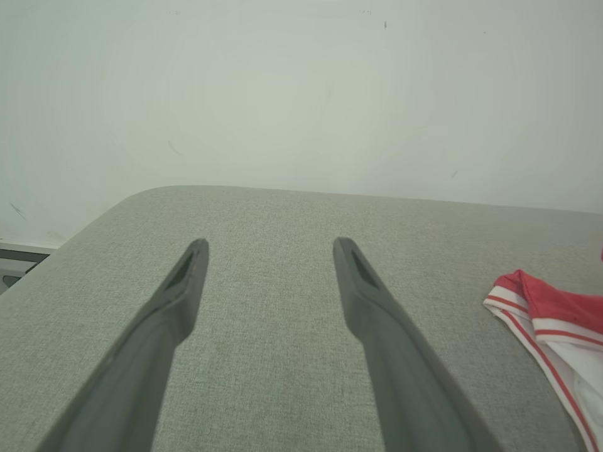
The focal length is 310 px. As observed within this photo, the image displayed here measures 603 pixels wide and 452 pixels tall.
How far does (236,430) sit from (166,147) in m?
0.593

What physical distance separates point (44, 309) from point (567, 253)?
20.97 inches

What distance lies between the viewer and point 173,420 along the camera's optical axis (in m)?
0.175

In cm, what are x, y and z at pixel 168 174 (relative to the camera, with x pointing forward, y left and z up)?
(65.2, 29.6, 11.6)

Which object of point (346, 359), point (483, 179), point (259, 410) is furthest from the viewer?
point (483, 179)

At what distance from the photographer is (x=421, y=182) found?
648 millimetres

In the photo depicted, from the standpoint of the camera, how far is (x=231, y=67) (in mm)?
560

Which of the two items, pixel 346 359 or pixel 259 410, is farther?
pixel 346 359

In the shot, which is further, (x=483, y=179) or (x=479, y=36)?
(x=483, y=179)

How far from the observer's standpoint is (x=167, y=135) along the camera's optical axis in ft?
2.018

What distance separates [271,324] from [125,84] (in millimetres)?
591

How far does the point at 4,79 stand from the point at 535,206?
1.144 metres

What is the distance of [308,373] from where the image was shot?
208mm

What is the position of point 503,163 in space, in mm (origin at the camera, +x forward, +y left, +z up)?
(627, -385, 120)

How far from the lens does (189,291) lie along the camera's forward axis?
0.268 ft

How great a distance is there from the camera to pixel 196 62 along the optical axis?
55.7cm

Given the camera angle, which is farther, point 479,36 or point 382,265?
point 479,36

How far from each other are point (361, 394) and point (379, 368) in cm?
14.7

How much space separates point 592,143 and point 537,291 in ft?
1.779

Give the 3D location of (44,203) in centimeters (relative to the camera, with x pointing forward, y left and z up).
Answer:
(69.8, 65.3, 5.9)

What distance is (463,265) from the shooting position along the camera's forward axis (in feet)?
1.034

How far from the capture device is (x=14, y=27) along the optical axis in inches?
20.95

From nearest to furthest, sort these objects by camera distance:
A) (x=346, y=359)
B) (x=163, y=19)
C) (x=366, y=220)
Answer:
(x=346, y=359), (x=366, y=220), (x=163, y=19)
